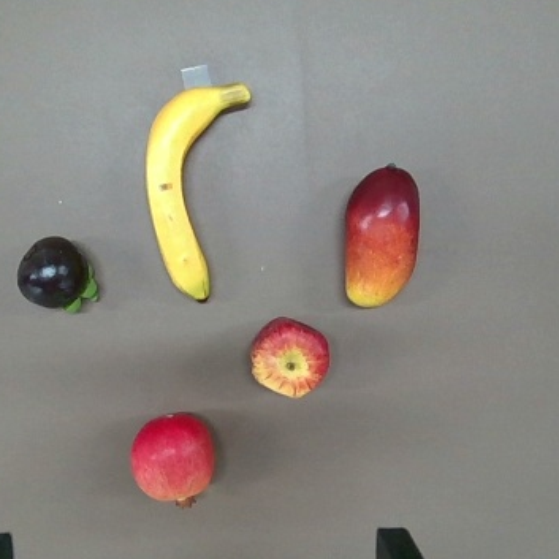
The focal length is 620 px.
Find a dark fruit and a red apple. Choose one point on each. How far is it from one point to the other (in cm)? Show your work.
Dark fruit: pixel (54, 273), depth ~ 52.1 cm
Red apple: pixel (290, 357), depth ~ 52.3 cm
Offset in the image plane ~ 21.3 cm
Depth offset = 52.3 - 52.1 = 0.2 cm
Distance = sqrt(offset in the image plane**2 + depth offset**2) = sqrt(21.3**2 + 0.2**2) = 21.3 cm
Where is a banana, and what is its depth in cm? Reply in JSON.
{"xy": [186, 116], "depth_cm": 51.5}
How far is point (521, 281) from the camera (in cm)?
56.9
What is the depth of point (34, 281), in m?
0.520
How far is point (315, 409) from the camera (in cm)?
59.4
